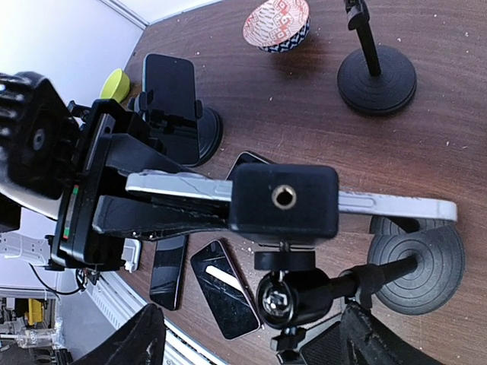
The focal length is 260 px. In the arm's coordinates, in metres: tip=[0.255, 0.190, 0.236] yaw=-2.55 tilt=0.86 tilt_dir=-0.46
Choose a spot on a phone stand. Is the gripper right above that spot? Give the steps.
Phone stand: pixel (376, 80)
Going straight down, the gripper lands at: (265, 312)
Offset right in the image ≈ 0.076 m
Offset up in the image ≈ 0.233 m
Image right, in the arm's axes = (cos(yaw), sin(yaw)) = (cos(-2.55), sin(-2.55)) = (-0.830, -0.558)
Image up, in the arm's axes = (-sin(yaw), cos(yaw)) = (0.558, -0.830)
Move = offset right · image right + offset up · image up = 0.076 · (-0.830, -0.558) + 0.233 · (0.558, -0.830) = (0.067, -0.236) m
Target = tip + move = (0.255, 0.190) + (0.067, -0.236) = (0.322, -0.046) m
Distance to move = √(0.067² + (-0.236)²) = 0.245 m
Lined up (within 0.02 m)? 0.245 ≥ 0.02, so no
